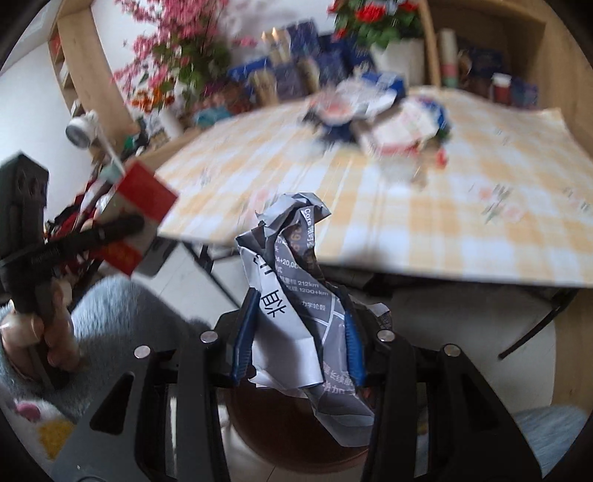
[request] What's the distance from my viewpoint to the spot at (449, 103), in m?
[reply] Around 0.392 meters
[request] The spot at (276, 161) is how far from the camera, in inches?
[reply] Around 13.5 inches
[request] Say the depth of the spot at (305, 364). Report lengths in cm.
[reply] Around 8.5 centimeters
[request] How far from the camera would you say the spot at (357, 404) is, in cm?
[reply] Around 7.5 centimeters
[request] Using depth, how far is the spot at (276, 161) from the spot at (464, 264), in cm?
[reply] Around 29.3 centimeters
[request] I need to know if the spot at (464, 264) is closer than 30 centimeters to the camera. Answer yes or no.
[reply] Yes
